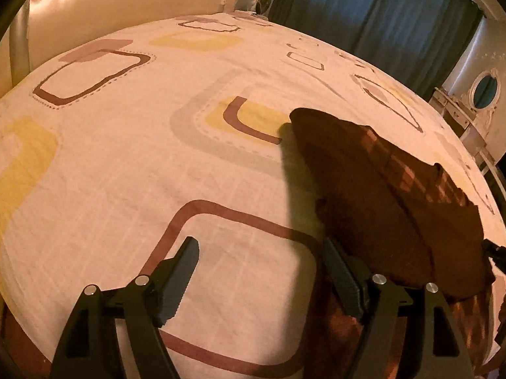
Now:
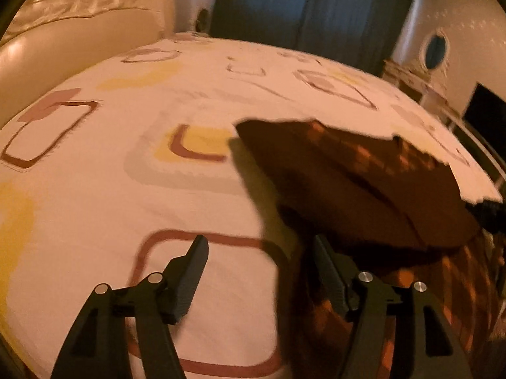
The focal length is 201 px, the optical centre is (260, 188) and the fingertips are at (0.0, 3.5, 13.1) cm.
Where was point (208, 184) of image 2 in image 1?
[258, 163]
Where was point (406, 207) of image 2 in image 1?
[432, 241]
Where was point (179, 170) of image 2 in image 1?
[229, 141]
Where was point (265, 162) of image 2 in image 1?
[316, 155]
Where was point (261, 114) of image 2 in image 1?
[317, 107]
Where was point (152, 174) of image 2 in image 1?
[200, 138]
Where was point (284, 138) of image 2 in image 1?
[339, 136]
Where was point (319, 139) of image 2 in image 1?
[371, 146]
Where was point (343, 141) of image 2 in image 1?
[393, 155]
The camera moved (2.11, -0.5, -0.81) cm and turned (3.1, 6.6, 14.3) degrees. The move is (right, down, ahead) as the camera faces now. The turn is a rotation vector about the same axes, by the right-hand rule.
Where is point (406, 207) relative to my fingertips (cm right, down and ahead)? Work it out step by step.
In image 1: (432, 241)
Lens distortion: too large to triangulate
Depth ≈ 17.8 cm
Right of the camera ≈ 16.2 cm
Down from the camera ≈ 2.1 cm
Offset = (right, down, depth) - fingertips = (16.2, 2.1, 17.8) - (0.0, 3.5, 13.1) = (16.2, -1.4, 4.7) cm
Would the fingertips close on that exact spot? no
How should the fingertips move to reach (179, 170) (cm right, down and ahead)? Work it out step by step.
In image 1: (229, 141)
Lens distortion: too large to triangulate
Depth ≈ 17.5 cm
Right of the camera ≈ -7.5 cm
Down from the camera ≈ -1.7 cm
Offset = (right, down, depth) - fingertips = (-7.5, -1.7, 17.5) - (0.0, 3.5, 13.1) = (-7.5, -5.2, 4.4) cm
Would the fingertips close on that exact spot? no
